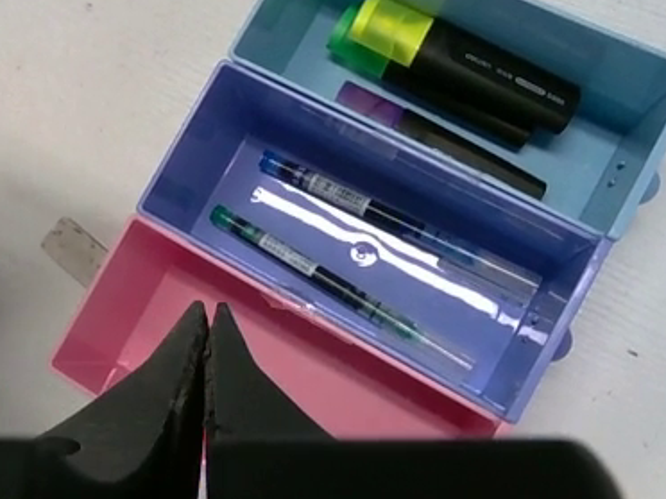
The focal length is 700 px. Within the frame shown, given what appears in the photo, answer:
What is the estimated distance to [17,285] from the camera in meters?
0.356

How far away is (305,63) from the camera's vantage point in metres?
0.357

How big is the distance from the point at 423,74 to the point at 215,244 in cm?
12.6

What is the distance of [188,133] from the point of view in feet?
0.950

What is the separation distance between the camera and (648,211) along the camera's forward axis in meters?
0.335

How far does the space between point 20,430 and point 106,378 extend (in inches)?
2.55

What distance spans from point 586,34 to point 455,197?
8.0cm

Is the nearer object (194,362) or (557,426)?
(194,362)

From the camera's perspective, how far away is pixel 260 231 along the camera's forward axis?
33.7 cm

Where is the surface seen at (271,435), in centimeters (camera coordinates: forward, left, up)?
(8.0, 0.7, -2.1)

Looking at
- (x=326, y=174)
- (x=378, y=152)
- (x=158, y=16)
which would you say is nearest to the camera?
(x=378, y=152)

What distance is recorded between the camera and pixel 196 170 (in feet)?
1.036

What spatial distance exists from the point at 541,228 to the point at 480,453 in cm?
25.8

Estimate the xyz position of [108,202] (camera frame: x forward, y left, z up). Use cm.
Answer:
(35.8, 11.9, 2.5)

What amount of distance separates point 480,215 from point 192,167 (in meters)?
0.127

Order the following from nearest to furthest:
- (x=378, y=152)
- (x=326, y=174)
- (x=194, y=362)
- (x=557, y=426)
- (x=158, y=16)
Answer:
(x=194, y=362)
(x=378, y=152)
(x=557, y=426)
(x=326, y=174)
(x=158, y=16)

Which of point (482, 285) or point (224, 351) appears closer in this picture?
point (224, 351)

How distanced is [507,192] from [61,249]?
0.219 m

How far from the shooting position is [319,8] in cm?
35.8

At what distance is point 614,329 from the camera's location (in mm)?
328

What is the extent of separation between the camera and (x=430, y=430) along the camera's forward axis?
0.328 m

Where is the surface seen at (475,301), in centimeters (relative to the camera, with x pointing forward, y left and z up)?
(33.2, -6.4, -2.4)

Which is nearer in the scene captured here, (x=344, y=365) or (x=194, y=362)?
(x=194, y=362)
